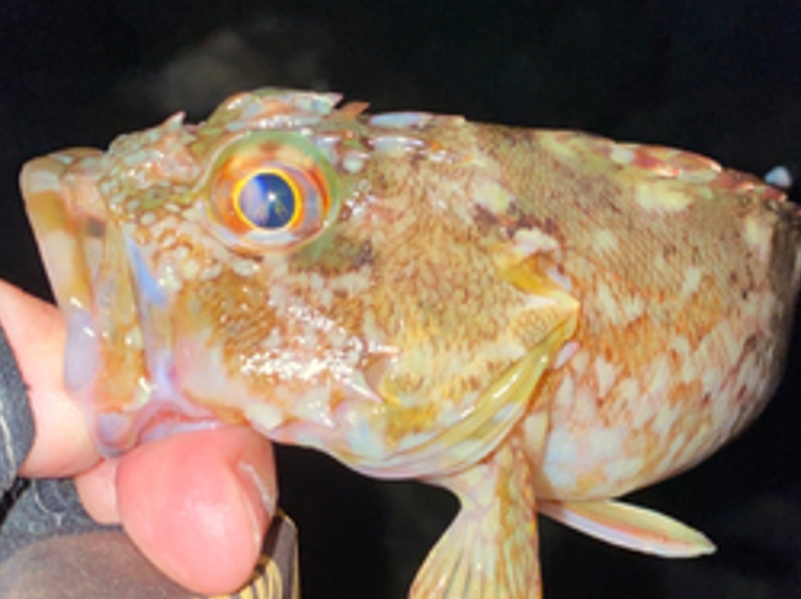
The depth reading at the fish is 0.12 metres.
